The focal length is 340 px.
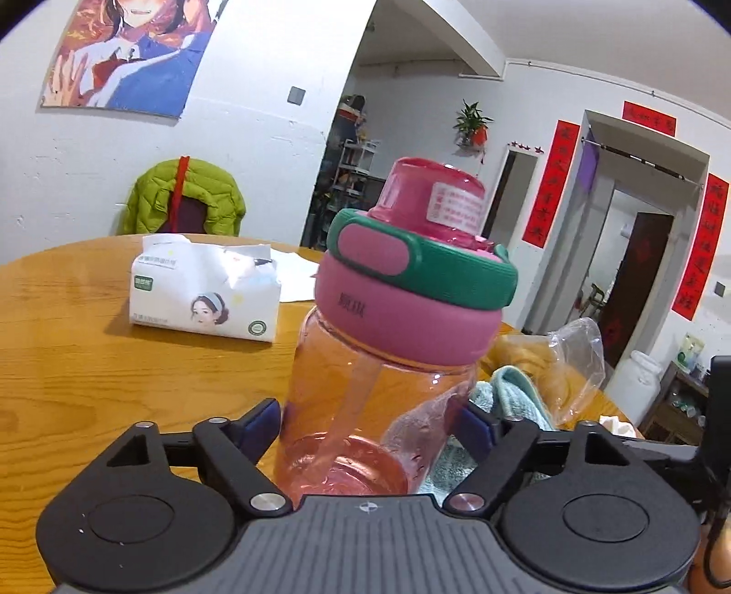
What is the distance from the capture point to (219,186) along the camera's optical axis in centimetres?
123.5

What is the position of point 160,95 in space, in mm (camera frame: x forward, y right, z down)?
(963, -855, -920)

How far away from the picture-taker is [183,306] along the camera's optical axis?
28.3 cm

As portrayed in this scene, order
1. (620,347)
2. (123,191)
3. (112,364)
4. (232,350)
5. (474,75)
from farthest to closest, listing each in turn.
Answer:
1. (620,347)
2. (474,75)
3. (123,191)
4. (232,350)
5. (112,364)

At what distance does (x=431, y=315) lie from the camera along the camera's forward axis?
0.094 meters

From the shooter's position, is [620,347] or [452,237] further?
[620,347]

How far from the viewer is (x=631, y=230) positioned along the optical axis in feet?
9.753

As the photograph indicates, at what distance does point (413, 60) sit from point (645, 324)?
12.153 feet

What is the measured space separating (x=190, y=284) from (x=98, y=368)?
0.384 ft

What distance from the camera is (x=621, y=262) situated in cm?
315.5

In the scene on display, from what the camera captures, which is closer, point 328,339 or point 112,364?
point 328,339

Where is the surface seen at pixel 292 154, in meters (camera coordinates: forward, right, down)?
(1.561, -0.395, -0.849)

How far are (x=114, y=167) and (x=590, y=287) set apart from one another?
434.9cm

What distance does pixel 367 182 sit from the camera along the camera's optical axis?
3399 millimetres

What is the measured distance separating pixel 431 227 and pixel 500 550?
0.079 m

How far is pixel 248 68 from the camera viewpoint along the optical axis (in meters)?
1.159

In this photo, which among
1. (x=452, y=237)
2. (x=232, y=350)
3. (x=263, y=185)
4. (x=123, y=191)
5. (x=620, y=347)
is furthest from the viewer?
(x=620, y=347)

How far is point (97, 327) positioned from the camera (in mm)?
256

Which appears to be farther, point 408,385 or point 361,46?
point 361,46

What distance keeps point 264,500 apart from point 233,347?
277 mm

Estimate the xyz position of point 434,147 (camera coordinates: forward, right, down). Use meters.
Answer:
(2.853, 0.602, -1.612)

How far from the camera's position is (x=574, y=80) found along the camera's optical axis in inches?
74.54

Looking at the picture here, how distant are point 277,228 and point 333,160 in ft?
7.186
